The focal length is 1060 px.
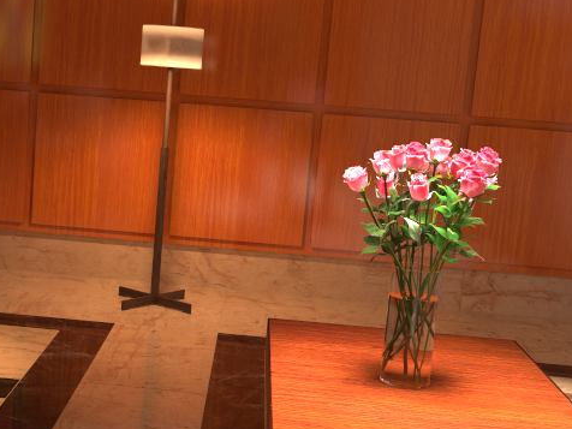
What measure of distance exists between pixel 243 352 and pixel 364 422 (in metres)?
2.52

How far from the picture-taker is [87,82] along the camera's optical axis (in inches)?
232

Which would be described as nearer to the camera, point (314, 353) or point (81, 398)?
point (314, 353)

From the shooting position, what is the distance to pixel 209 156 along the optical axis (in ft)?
19.6

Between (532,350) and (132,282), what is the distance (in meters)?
2.20

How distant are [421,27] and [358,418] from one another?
3.91m

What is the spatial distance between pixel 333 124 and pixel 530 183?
1.12m

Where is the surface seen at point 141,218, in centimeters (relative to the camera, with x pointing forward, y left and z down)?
(601, 82, 2)

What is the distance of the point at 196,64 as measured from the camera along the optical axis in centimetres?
513

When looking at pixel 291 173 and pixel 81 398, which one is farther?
pixel 291 173

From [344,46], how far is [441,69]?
1.77ft

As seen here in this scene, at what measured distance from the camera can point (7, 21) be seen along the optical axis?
19.2 feet

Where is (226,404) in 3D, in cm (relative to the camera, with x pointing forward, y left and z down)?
(403, 23, 72)

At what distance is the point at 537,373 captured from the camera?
2859mm

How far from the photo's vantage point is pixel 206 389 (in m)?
4.18

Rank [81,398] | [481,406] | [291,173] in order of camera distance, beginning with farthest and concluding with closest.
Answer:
[291,173], [81,398], [481,406]

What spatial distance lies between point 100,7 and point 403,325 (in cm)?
381

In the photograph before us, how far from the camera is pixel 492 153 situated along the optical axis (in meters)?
2.49

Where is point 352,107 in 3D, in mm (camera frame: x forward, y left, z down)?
(5976, -362, -590)

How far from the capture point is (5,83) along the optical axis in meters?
5.92

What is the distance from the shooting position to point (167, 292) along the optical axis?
564 cm

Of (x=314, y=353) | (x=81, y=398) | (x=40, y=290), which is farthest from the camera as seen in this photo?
(x=40, y=290)

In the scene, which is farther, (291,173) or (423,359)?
(291,173)
